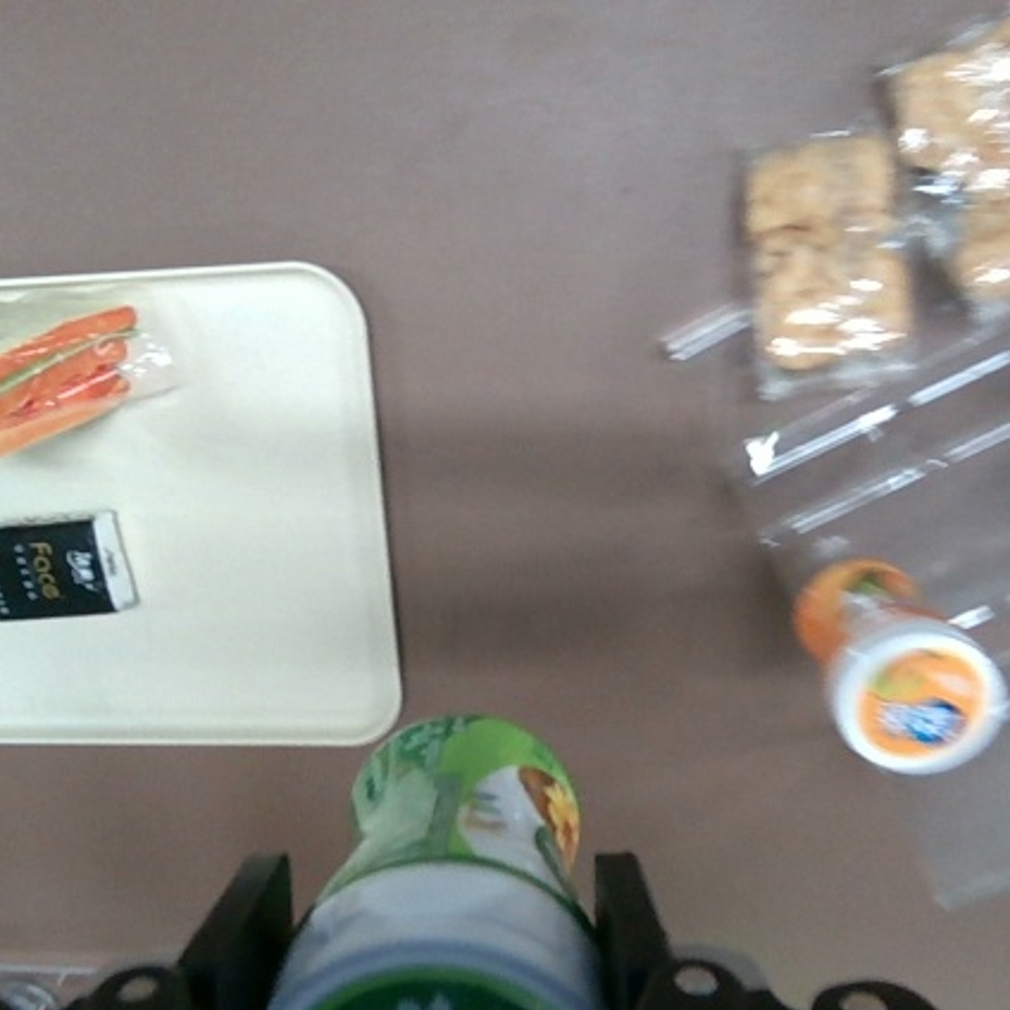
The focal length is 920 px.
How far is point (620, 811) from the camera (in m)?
0.542
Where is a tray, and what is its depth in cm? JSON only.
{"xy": [239, 477], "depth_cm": 49.2}
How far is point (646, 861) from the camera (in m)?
0.552
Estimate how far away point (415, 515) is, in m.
0.493
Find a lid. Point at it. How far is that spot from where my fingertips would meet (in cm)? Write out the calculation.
Where the fingertips would meet: at (448, 888), depth ~ 15.5 cm
Lid: at (915, 691), depth ~ 31.6 cm
Ahead = object depth - fingertip depth = 31.6 - 15.5 = 16.1 cm
Right of the fingertips ~ 15.1 cm
Down from the fingertips ~ -1.2 cm
Total distance = sqrt(ahead**2 + right**2 + down**2) = sqrt(16.1**2 + 15.1**2 + (-1.2)**2) = 22.1 cm
